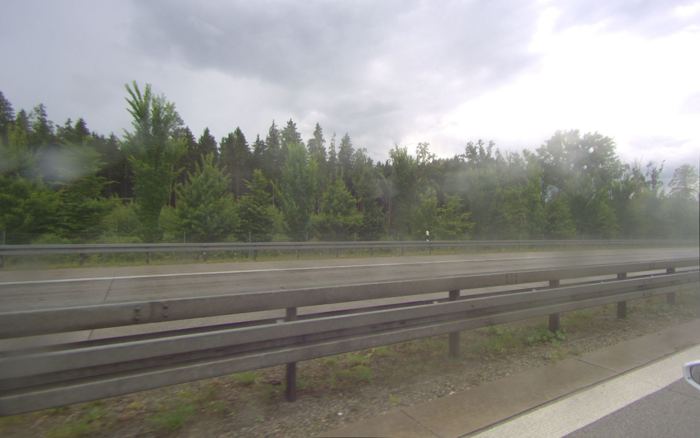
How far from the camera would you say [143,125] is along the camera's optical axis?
15872 millimetres

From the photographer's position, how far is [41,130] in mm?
72449

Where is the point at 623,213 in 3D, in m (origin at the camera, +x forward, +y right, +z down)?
(38.06, 28.71, -0.83)

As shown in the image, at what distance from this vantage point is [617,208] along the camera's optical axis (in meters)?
38.2

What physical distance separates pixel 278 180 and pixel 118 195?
7491mm

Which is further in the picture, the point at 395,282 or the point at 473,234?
the point at 473,234

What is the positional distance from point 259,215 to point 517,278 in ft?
50.9

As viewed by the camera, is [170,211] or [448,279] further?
[170,211]

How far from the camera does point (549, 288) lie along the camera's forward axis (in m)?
4.62

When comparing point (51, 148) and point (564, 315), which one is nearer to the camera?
point (564, 315)

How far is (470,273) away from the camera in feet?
13.9

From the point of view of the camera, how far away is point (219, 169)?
17.7m

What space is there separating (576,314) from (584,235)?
33.7m

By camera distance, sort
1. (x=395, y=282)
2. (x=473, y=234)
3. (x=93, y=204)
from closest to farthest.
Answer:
(x=395, y=282) < (x=93, y=204) < (x=473, y=234)

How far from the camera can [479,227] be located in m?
27.8

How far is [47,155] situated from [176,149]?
259 ft

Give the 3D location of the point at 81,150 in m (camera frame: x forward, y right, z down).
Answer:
(15.20, -11.48, -2.91)

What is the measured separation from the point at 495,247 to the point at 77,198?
74.5 feet

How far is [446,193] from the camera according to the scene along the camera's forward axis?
26551mm

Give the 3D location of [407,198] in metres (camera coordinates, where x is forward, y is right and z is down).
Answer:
(24.06, 3.65, -1.47)

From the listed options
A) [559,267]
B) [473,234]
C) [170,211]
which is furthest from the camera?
[473,234]

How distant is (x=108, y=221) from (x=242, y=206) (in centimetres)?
580

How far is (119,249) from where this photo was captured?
1288 cm
